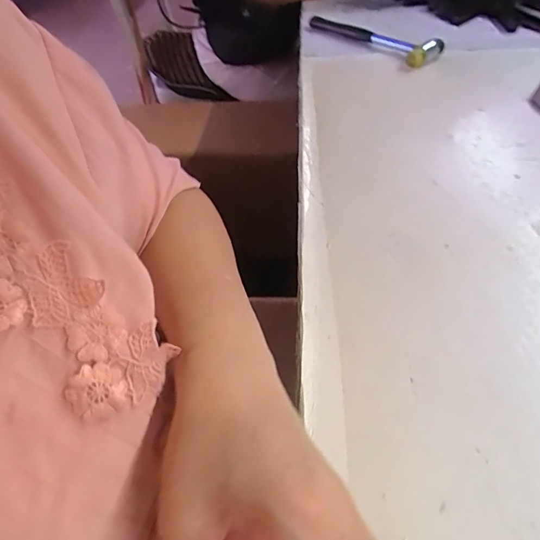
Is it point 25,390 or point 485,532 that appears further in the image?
point 485,532

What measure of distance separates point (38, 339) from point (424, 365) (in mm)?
221

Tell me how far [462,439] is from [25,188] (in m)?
0.25

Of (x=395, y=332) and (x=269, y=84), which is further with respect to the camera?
(x=269, y=84)

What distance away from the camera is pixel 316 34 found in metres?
0.69

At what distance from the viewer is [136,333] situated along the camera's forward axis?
0.623ft

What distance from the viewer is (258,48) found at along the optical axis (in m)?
1.02

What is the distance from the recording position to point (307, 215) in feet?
1.22

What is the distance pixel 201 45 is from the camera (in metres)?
1.06

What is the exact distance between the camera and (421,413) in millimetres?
249

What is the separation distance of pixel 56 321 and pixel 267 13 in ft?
3.25

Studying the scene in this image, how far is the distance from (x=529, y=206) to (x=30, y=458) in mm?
405

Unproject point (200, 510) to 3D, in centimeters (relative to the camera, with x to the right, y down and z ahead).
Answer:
(-2.5, 8.6, 14.8)

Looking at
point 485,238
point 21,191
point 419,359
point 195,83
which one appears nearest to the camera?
point 21,191

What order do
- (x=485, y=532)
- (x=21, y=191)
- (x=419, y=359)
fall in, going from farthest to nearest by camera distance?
(x=419, y=359), (x=485, y=532), (x=21, y=191)

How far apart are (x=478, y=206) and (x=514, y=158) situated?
7.9cm

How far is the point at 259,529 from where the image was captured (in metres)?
0.14

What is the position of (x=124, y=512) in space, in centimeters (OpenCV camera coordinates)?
(-6.2, 10.4, 17.7)

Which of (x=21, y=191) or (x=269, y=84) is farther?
(x=269, y=84)

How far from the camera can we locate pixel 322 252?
0.35 meters

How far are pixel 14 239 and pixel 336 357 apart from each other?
0.20 meters

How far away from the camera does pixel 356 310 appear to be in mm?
297

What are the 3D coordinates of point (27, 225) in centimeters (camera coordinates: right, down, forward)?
(-9.8, -1.8, 16.8)
